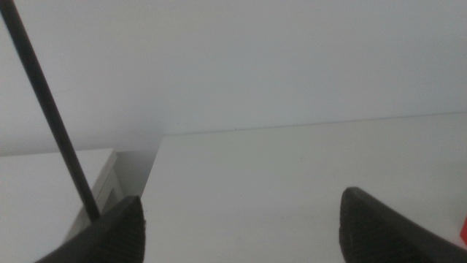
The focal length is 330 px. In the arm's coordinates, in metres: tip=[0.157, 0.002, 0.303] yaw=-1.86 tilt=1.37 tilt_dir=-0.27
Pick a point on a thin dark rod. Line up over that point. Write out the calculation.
Thin dark rod: at (10, 14)
Spot straight below the gripper: below the picture
Error right in the picture ≈ -0.234 m
Error up in the picture ≈ 0.274 m
Picture right, in the arm's axes = (cos(yaw), sin(yaw)) = (cos(-1.86), sin(-1.86)) = (-0.285, -0.958)
Picture up, in the arm's axes = (-sin(yaw), cos(yaw)) = (0.958, -0.285)
Move = error right × picture right + error up × picture up = -0.234 × (-0.285, -0.958) + 0.274 × (0.958, -0.285) = (0.329, 0.146) m
Goal = tip + move = (0.157, 0.002) + (0.329, 0.146) = (0.486, 0.148) m
Length of the move = √(0.329² + 0.146²) = 0.360 m
Already lined up (within 0.02 m)? 0.360 ≥ 0.02, so no
